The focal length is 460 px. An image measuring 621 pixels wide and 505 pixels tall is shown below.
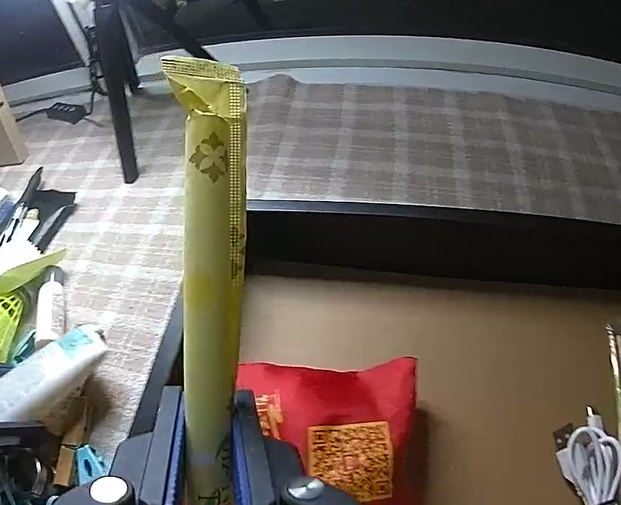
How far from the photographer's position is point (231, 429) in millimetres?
104

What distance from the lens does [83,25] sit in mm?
410

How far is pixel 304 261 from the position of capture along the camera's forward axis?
0.979 ft

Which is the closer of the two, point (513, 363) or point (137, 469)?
point (137, 469)

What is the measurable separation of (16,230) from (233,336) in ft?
1.100

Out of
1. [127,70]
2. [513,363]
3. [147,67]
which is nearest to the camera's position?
[513,363]

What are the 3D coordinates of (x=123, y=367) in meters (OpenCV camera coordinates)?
(-0.119, 0.074, 0.270)

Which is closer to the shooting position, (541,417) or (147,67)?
(541,417)

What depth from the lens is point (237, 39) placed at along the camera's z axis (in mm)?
475

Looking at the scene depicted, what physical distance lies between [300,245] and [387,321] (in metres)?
0.072

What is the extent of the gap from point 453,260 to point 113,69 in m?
0.304

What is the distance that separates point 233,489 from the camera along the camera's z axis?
10.0 cm

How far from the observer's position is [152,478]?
0.258 ft

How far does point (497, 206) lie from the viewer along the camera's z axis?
0.318 m

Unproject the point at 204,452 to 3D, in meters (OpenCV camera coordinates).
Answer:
(-0.024, 0.048, 0.100)

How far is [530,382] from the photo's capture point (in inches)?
9.23

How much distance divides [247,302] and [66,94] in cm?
42.7
